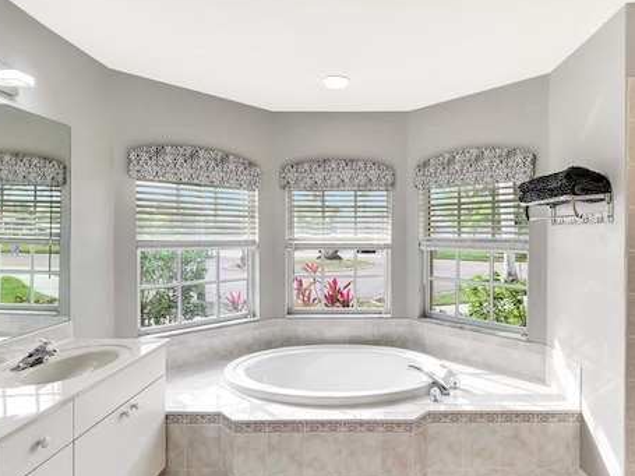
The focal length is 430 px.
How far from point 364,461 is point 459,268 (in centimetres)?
163

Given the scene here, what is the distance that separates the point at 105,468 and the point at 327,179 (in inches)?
93.9

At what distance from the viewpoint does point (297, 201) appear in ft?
12.0

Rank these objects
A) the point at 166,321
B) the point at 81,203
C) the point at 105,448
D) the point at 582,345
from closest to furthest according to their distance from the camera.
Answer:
the point at 105,448
the point at 582,345
the point at 81,203
the point at 166,321

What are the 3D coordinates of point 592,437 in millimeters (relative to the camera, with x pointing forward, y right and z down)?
(2133, 1449, 1052)

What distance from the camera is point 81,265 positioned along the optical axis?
8.64 ft

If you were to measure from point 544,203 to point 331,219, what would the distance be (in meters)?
1.77

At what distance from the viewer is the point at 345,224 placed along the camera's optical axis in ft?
11.9

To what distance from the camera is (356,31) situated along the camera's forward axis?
2192 millimetres

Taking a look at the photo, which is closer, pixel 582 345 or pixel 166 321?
pixel 582 345

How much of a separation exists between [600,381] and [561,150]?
53.1 inches

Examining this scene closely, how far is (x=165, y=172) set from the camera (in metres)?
3.09

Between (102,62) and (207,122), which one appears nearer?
(102,62)

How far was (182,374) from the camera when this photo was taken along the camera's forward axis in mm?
3074

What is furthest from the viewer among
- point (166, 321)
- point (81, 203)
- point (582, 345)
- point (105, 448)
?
point (166, 321)

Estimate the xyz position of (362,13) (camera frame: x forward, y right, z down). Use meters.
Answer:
(2.01, 0.21, -1.04)

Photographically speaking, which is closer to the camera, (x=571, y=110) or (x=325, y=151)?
(x=571, y=110)

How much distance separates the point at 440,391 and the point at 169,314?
6.47 ft

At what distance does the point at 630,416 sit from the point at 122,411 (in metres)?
2.31

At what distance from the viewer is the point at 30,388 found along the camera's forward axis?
5.61ft

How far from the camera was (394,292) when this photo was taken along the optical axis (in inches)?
140

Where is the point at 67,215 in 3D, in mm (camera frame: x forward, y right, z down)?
(2494, -1332, -119)

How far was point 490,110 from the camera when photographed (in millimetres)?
2999
